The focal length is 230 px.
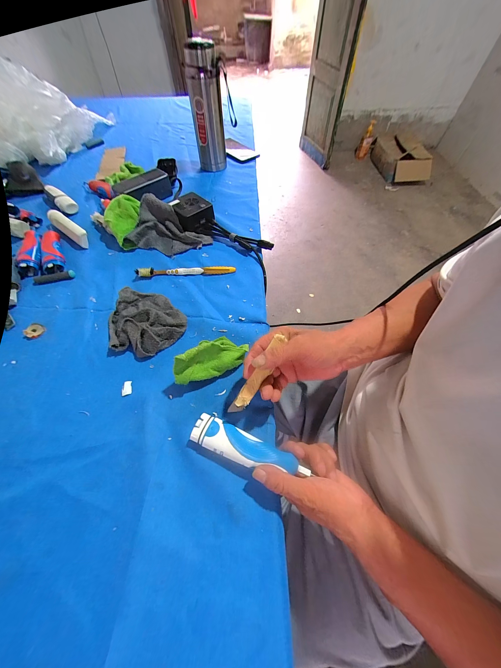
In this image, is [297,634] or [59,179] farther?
[59,179]

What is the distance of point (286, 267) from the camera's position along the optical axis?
4.379 feet

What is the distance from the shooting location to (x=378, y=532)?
222 mm

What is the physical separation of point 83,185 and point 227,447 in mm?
763

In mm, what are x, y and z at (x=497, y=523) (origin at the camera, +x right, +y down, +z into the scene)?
(193, 148, 175)

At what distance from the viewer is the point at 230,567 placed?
22.7cm

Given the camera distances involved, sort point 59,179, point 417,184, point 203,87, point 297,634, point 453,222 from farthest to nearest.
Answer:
point 417,184, point 453,222, point 59,179, point 203,87, point 297,634

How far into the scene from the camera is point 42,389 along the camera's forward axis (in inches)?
12.64

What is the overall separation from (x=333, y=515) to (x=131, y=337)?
33.9 centimetres

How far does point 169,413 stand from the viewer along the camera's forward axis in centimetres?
30.3

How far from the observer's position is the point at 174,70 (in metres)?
1.89

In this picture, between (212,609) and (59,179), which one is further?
(59,179)

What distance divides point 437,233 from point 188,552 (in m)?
1.95

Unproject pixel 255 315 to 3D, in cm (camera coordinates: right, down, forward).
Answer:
(0.8, -3.2, 38.9)

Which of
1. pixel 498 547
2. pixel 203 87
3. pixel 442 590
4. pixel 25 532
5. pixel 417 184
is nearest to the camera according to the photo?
pixel 498 547

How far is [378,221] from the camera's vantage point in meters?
1.49

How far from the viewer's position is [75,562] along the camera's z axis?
230 millimetres

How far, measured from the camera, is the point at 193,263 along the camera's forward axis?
452 millimetres

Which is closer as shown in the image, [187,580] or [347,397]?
[187,580]

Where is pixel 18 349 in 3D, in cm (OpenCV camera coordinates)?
(-36.5, 2.5, 35.5)

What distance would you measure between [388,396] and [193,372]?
0.853ft

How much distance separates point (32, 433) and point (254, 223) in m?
0.54

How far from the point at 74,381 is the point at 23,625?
238 mm
